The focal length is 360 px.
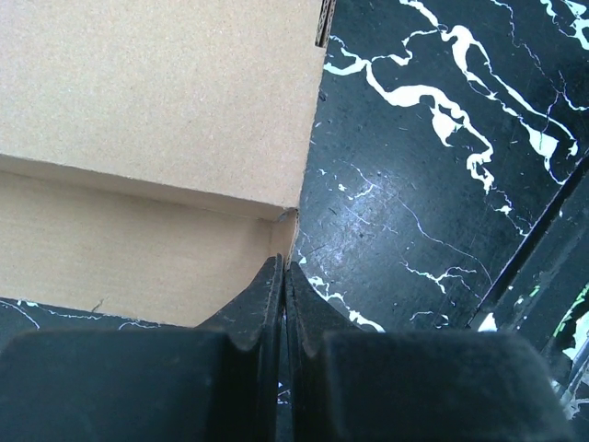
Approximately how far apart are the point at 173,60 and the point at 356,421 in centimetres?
12.9

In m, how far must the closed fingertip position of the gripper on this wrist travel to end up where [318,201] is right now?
0.057

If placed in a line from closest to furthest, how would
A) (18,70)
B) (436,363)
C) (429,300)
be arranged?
(436,363), (18,70), (429,300)

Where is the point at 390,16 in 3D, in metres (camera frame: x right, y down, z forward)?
(0.058, -0.116, 0.200)

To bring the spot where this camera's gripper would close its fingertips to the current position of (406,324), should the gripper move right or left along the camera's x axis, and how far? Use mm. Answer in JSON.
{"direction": "right", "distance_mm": 67}

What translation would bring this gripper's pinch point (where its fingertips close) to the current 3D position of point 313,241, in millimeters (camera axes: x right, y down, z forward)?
(15, -9, 44)

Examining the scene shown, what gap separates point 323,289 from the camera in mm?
193

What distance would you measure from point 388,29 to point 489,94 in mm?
69

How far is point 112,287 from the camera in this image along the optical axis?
176 mm

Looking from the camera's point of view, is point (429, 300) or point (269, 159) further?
point (429, 300)

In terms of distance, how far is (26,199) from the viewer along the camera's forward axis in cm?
17.1

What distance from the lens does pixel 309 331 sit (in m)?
0.077

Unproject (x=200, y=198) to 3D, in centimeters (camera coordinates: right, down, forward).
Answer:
(-3.5, -1.0, 14.5)

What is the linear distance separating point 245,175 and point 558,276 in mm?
201

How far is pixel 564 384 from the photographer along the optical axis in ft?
0.682

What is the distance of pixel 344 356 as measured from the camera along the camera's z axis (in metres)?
0.032

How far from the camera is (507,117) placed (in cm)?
20.7

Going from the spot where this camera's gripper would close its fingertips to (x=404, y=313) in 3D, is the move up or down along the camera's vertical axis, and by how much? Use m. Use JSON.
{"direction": "down", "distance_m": 0.031}

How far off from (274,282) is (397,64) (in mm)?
151

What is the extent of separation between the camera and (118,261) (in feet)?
0.579

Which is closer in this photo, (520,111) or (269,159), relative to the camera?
(269,159)

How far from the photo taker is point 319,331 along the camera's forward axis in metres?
0.076

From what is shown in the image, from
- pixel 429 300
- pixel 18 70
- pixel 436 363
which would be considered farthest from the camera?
pixel 429 300

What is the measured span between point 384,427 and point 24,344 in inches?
1.28

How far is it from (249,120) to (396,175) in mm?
102

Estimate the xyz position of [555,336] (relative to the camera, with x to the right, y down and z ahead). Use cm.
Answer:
(15.8, 6.7, 21.0)
